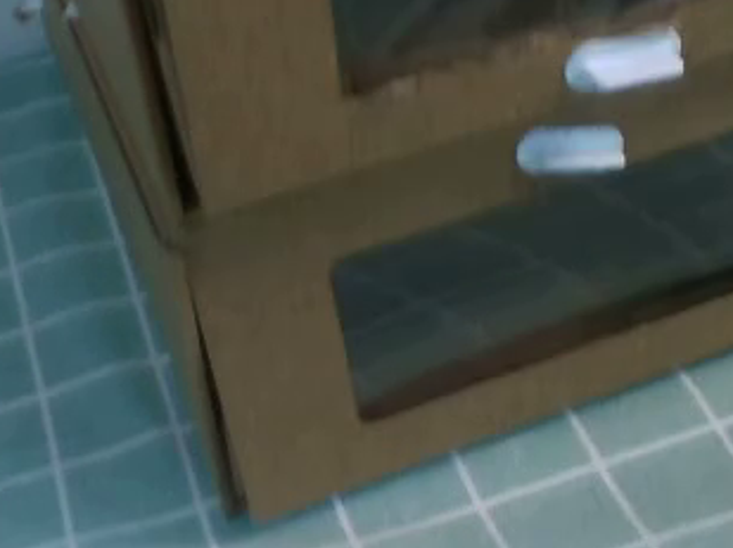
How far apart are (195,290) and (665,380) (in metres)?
0.202

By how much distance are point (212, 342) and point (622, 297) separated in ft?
0.515

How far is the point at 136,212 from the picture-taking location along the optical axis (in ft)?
1.682

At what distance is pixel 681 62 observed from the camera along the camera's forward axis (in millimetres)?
440

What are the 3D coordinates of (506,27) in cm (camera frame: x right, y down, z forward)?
(4.1, -7.2, 41.4)

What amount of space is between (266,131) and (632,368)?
20.2cm

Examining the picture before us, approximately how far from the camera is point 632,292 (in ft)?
1.717

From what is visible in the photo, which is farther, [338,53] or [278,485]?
[278,485]

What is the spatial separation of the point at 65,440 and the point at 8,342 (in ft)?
0.207

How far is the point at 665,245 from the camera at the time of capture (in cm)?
51.6

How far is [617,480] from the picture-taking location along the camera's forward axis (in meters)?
0.522

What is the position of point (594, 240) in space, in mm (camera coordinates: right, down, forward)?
(79, -12, 501)

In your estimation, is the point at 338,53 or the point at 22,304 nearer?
the point at 338,53

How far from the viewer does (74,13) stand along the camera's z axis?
1.659ft

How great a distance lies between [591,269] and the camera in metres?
0.509

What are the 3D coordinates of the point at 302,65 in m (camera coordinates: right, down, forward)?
(-0.018, -0.058, 0.392)

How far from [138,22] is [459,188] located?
127 millimetres

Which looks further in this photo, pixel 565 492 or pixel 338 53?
pixel 565 492

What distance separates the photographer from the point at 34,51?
75.2cm

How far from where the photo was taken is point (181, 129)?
1.291 feet

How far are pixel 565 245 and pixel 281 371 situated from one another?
10.8cm
